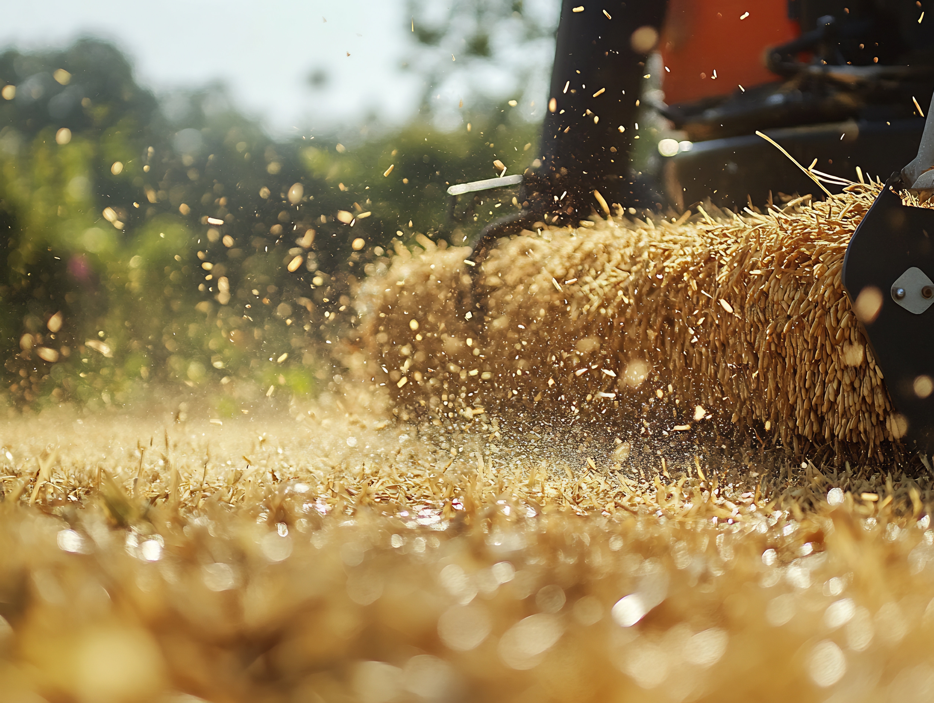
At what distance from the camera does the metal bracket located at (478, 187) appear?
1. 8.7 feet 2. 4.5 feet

2

